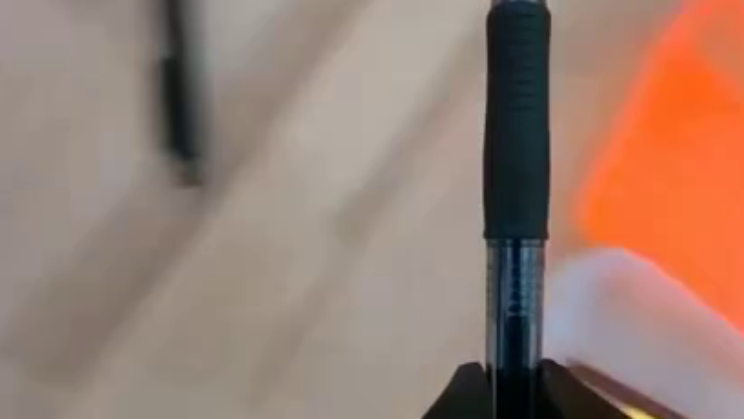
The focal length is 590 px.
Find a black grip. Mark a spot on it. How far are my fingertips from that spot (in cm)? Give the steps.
Where the fingertips would meet: pixel (509, 386), depth ≈ 10.9 cm
Black grip: pixel (515, 190), depth ≈ 8.7 cm
Ahead = object depth - fingertip depth = 8.7 - 10.9 = -2.2 cm
Right of the fingertips ≈ -0.1 cm
Down from the fingertips ≈ -3.3 cm
Straight-line distance = sqrt(ahead^2 + right^2 + down^2) = sqrt((-2.2)^2 + (-0.1)^2 + (-3.3)^2) = 4.0 cm
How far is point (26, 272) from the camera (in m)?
0.174
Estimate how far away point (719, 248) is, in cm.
28.7
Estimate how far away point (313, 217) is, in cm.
20.8
